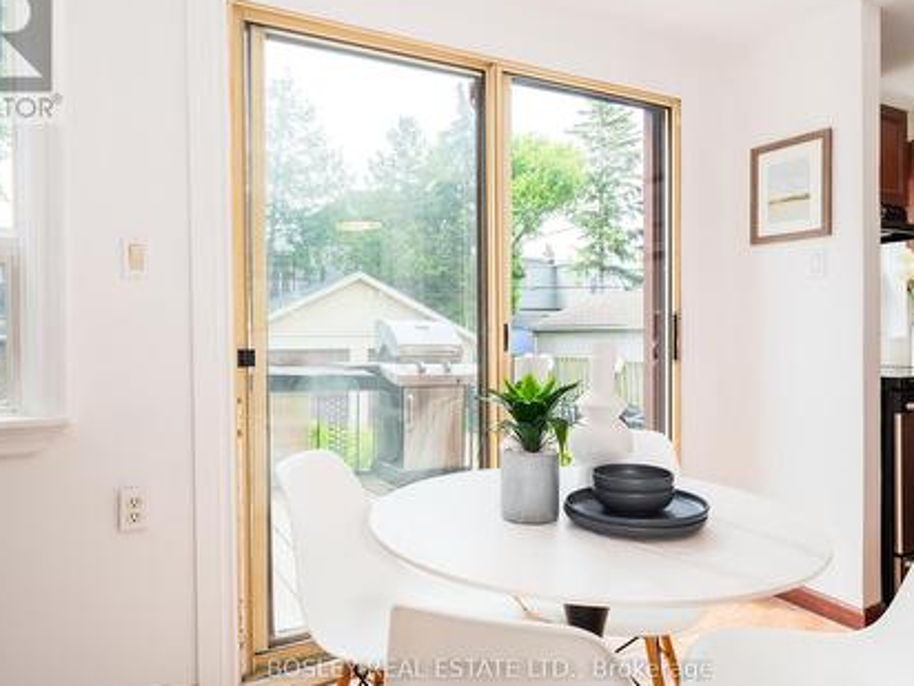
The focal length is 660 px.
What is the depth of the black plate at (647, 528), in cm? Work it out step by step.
Edge pixels: (564, 512), (708, 515)
Actual size ~ 27.2 cm
Apparent size = sqrt((708 - 564)**2 + (515 - 512)**2) = 144 px
Distance from the camera = focal length * actual size / apparent size = 660 * 27.2 / 144 = 124.7 cm
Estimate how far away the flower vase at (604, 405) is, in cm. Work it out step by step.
Edge pixels: (596, 343), (615, 462)
Actual size ~ 26.1 cm
Apparent size = sqrt((615 - 596)**2 + (462 - 343)**2) = 121 px
Distance from the camera = focal length * actual size / apparent size = 660 * 26.1 / 121 = 142.4 cm
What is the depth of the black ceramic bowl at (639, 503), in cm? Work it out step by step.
Edge pixels: (593, 494), (674, 495)
Actual size ~ 15.7 cm
Apparent size = sqrt((674 - 593)**2 + (495 - 494)**2) = 81 px
Distance from the camera = focal length * actual size / apparent size = 660 * 15.7 / 81 = 127.9 cm
